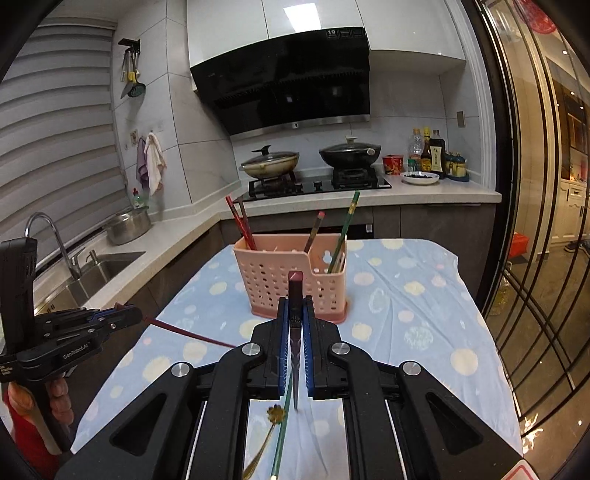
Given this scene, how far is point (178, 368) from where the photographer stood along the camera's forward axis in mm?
65

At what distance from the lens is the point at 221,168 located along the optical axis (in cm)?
128.8

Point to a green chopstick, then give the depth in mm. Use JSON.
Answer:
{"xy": [282, 436], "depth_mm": 211}

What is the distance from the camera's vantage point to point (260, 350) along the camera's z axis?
0.08 m

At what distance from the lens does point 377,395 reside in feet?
0.18

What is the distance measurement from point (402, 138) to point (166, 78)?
54.02 inches

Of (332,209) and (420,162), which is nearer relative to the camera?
(332,209)

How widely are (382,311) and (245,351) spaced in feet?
1.20

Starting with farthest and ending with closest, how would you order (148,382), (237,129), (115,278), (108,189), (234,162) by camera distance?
(234,162), (237,129), (108,189), (115,278), (148,382)

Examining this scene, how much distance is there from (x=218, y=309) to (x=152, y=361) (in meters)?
0.18

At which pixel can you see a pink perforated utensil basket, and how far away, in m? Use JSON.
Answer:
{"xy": [274, 264], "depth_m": 0.358}

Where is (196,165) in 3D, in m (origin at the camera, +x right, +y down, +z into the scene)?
(-0.513, -0.424, 1.042)

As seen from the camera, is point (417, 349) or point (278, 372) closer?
point (278, 372)

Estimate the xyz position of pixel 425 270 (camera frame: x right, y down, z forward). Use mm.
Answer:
(300, 51, 473)

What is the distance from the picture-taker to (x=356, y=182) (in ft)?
3.41

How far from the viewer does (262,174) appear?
3.623 feet

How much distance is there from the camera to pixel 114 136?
0.88 m

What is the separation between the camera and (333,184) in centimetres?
106.8

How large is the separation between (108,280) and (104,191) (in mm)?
513

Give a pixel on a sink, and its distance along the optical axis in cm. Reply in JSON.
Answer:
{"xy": [100, 266], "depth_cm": 72.8}
